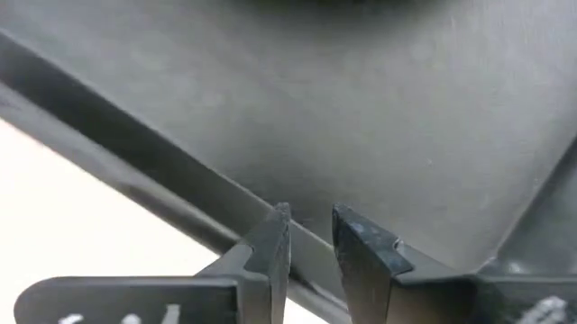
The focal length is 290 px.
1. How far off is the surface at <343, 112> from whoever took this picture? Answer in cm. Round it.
12 cm
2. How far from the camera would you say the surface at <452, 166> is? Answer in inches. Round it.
5 in
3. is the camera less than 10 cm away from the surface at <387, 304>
yes
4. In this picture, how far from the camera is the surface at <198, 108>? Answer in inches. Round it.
5 in
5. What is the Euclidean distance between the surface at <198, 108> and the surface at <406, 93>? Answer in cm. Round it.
9 cm
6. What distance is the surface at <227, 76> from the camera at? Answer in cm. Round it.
12 cm
